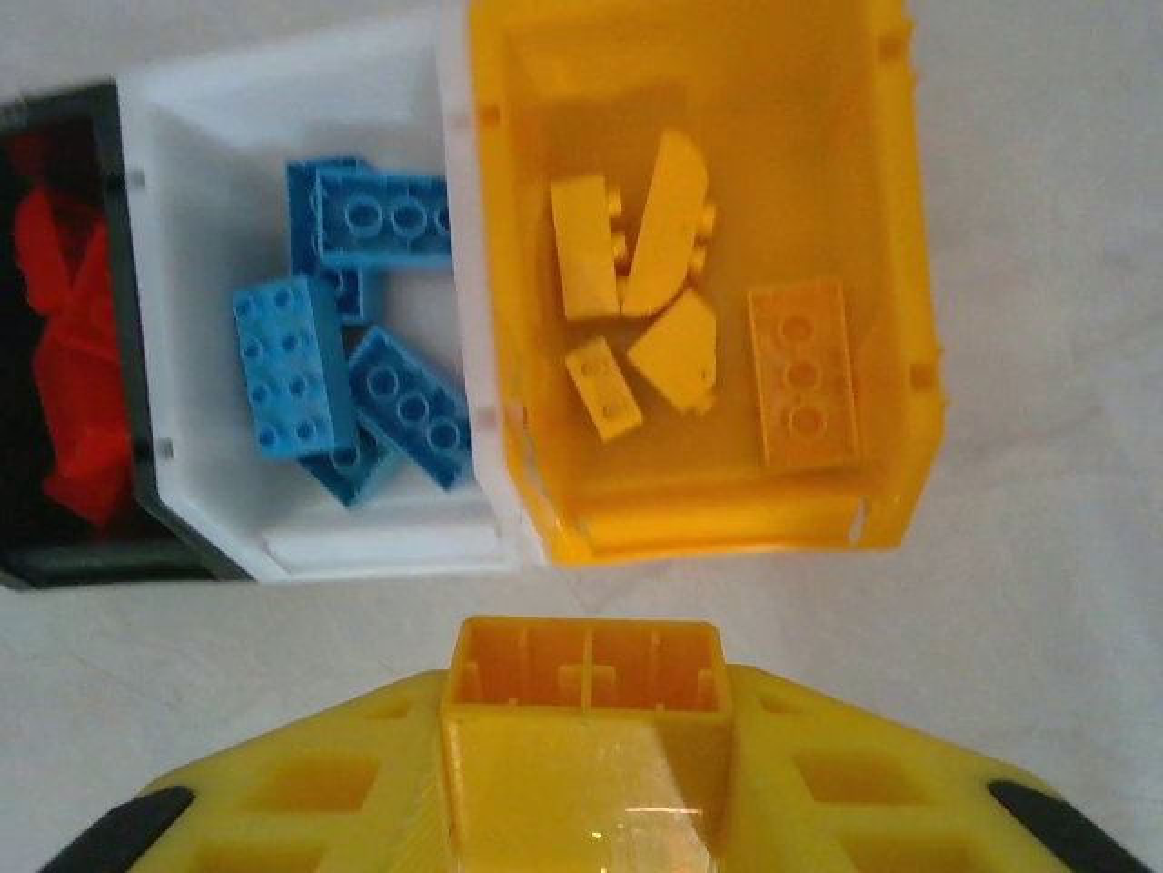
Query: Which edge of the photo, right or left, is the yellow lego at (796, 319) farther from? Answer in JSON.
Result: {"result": "left"}
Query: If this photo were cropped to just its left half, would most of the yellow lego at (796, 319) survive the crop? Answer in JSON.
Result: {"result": "no"}
